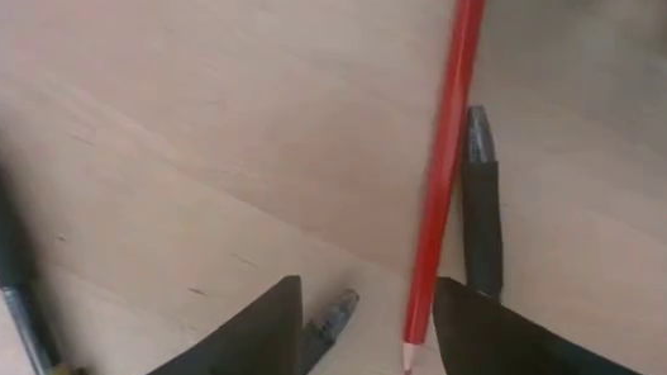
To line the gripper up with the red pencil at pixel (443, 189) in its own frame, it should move 2.3 cm right and 2.0 cm up.
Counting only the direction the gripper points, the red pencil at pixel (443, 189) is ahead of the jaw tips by 3.0 cm.
